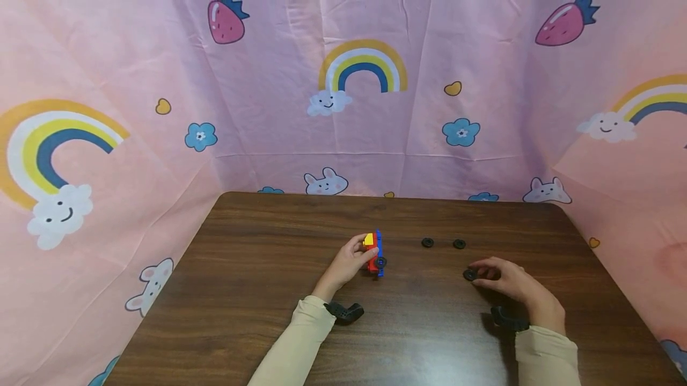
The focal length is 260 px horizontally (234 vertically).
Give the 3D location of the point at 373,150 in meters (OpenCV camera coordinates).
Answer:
(0.051, -0.120, 0.665)

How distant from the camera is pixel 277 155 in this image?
0.699 m

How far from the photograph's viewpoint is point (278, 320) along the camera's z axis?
1.688 ft

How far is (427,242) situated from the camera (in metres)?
0.638

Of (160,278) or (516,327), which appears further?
(160,278)

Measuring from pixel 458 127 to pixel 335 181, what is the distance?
35.5 cm

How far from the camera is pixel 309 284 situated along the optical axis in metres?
0.572

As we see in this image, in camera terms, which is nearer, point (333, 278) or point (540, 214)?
point (333, 278)

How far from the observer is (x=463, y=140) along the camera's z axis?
616 millimetres

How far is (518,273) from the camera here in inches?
19.62

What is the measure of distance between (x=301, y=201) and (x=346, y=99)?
0.350m

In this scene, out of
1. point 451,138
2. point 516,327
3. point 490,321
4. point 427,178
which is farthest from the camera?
point 427,178

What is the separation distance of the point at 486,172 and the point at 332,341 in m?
0.573

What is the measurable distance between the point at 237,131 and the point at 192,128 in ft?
0.311

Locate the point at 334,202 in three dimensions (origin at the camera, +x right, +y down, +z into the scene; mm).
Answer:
(-57, 34, 761)

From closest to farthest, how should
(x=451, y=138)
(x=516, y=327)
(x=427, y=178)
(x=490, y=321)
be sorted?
(x=516, y=327) → (x=490, y=321) → (x=451, y=138) → (x=427, y=178)

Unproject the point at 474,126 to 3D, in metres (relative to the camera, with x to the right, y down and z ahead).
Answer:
(0.276, -0.167, 0.587)

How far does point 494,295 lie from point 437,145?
1.285 feet

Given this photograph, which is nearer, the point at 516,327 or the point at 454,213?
the point at 516,327

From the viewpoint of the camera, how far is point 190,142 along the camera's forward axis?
60.3 cm

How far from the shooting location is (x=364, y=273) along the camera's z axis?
0.588 metres

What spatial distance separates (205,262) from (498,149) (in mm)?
770

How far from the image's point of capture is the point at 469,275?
583 mm
